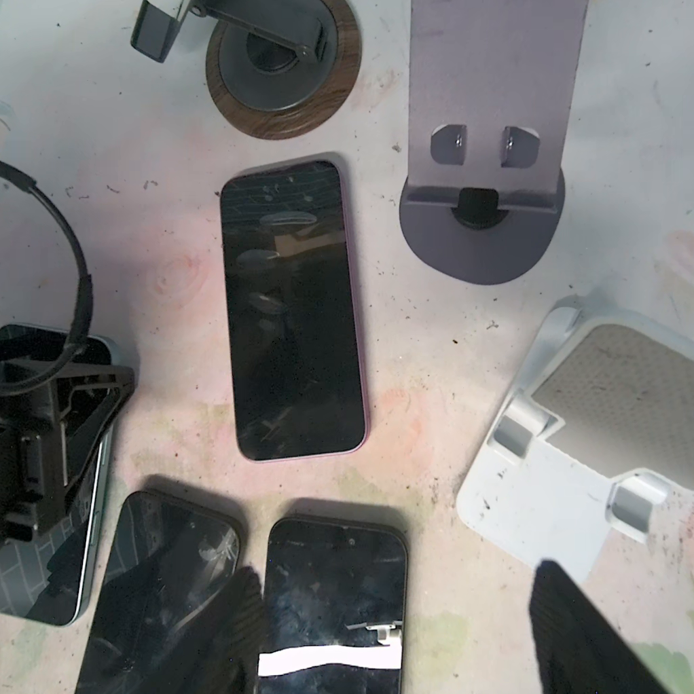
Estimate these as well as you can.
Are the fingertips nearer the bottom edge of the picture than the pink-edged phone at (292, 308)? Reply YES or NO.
YES.
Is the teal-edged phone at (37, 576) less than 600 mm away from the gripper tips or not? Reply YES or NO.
YES.
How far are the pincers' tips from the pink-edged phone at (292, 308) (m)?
0.169 m.
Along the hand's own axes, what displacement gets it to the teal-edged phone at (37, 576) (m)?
Left 0.191 m, down 0.139 m, forward 0.106 m.
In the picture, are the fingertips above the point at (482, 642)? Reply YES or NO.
YES.
